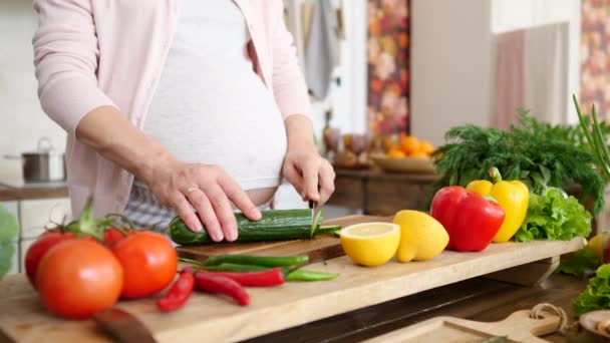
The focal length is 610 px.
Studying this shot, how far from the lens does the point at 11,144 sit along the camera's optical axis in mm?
3203

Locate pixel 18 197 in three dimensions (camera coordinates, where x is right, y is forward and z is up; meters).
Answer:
(-1.19, 2.55, -0.11)

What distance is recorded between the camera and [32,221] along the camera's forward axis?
2.61 m

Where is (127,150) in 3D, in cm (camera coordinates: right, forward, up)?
(-33, 115, 4)

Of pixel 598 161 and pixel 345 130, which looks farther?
pixel 345 130

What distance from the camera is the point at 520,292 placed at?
1.23m

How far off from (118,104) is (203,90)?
19cm

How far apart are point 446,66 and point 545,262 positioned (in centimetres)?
398

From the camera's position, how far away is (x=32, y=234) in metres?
2.78

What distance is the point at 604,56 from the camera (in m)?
5.00

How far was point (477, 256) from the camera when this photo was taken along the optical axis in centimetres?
109

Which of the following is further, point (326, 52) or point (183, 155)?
point (326, 52)

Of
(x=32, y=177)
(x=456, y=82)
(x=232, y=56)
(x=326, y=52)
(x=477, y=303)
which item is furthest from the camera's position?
(x=456, y=82)

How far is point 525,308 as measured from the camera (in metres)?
1.11

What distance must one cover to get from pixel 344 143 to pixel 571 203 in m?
2.68

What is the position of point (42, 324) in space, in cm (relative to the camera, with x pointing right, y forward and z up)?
(-31, 73, -18)

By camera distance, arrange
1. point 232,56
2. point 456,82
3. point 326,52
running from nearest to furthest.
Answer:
1. point 232,56
2. point 326,52
3. point 456,82

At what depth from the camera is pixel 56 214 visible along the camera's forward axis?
2.75 metres

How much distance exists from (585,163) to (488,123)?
136 inches

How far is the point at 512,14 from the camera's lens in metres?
4.82

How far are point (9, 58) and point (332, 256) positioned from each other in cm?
272

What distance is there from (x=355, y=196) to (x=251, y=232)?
7.87 feet

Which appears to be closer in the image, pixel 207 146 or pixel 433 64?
pixel 207 146
